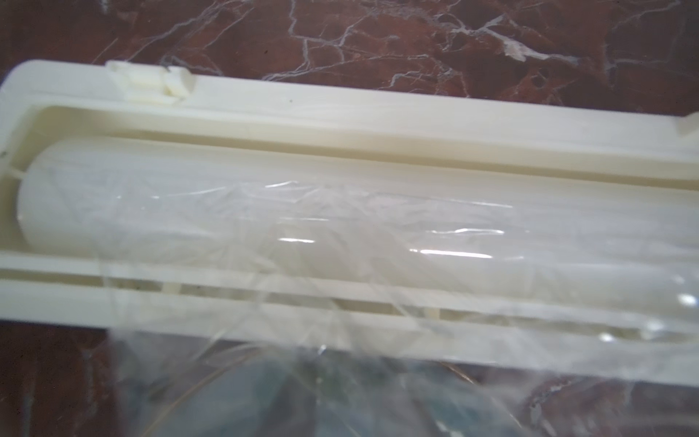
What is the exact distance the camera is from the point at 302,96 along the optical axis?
3.84 inches

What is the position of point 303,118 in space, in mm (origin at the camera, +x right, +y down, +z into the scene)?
(-17, -35, 93)

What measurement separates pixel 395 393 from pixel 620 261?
0.294 ft

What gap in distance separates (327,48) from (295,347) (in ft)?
0.719

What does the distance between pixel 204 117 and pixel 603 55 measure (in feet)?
1.042

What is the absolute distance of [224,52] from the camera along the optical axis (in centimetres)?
20.6

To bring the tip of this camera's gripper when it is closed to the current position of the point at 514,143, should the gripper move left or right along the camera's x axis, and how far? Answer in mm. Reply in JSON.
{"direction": "right", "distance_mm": 63}

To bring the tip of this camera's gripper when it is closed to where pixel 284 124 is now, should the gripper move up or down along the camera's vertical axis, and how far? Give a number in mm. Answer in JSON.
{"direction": "up", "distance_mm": 83}

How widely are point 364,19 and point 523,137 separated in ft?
0.642

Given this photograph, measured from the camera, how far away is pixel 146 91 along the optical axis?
0.308 feet

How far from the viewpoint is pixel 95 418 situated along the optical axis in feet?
0.416

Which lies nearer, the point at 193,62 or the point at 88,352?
the point at 88,352

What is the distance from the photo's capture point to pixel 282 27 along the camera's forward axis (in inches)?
8.52

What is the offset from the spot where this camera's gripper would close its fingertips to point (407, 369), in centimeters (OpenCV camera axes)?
(2.6, 1.2, 1.2)

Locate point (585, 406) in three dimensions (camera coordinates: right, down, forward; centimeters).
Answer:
(12.9, 9.6, 13.2)

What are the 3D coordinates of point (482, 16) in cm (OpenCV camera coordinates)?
(12.4, -17.3, 22.5)

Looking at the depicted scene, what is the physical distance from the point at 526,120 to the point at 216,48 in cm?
23.6

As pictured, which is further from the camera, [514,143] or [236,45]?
[236,45]

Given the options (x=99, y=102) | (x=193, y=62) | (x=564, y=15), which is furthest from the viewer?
(x=564, y=15)

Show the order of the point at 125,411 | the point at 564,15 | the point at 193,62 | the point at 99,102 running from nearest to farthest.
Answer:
1. the point at 99,102
2. the point at 125,411
3. the point at 193,62
4. the point at 564,15

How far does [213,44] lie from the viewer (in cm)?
20.9

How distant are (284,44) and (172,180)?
174mm

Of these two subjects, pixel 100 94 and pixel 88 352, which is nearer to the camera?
pixel 100 94

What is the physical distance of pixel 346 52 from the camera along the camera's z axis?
208 millimetres

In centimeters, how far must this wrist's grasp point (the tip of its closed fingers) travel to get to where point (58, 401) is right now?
16.2

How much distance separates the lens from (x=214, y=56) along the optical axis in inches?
8.06

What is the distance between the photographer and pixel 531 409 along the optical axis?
5.16 inches
